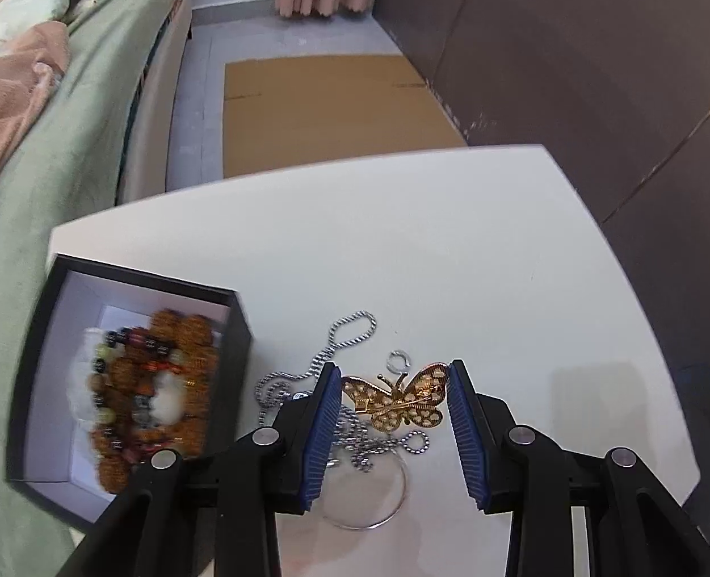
Please tell me the depth of the black box at [125, 391] as seen from the camera.
Answer: About 0.137 metres.
Please tell me the depth of the dark wall at [647, 90] as seen from the camera.
Answer: About 0.374 metres.
Please tell me the depth of the white table at [448, 260] as seen from the camera.
Answer: About 0.222 metres.
Please tell me the depth of pixel [450, 505] as seen from the camera.
Answer: About 0.157 metres.
Please tell me the depth of pixel [226, 15] as seen from the camera.
Answer: About 1.132 metres.
Please tell me the depth of pixel [303, 459] as seen from the camera.
Answer: About 0.076 metres.
Check whether the distance from the camera to pixel [369, 436] exceeds 0.3 metres. Yes or no?
Answer: No.
